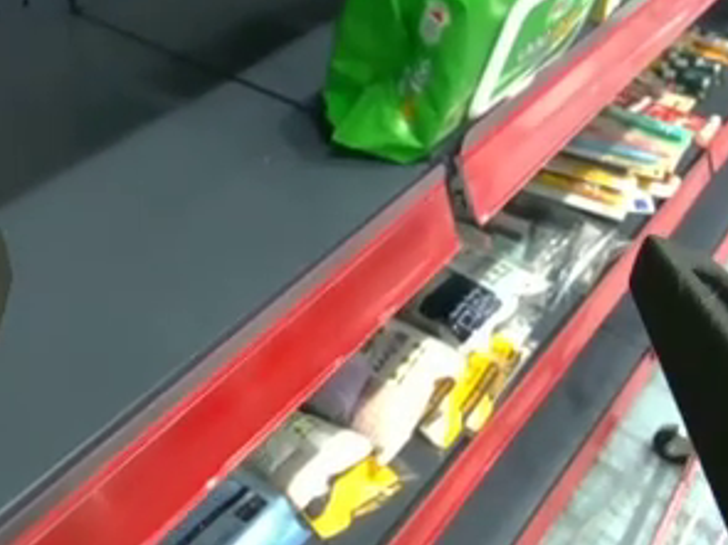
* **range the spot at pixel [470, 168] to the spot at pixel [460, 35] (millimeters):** 86
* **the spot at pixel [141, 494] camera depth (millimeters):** 296
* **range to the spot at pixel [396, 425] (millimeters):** 778
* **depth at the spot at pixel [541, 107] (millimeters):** 498
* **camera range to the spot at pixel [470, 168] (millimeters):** 441
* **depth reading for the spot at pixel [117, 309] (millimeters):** 335
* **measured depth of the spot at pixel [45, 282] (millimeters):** 346
